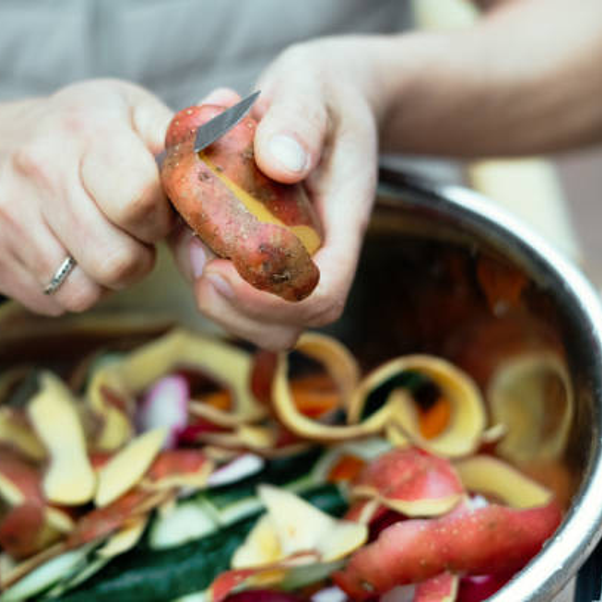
How far does the camera sit from the spot at 496,517?
59.0 cm

How far does the camera sit from the potato at 242,205?
54.8 cm

How far does the camera sit from the spot at 289,450?
67.6 cm

How far does the camera sit from the spot at 227,397?
72.7 cm

How far does the camera sit from the spot at 2,238?
65.3 cm

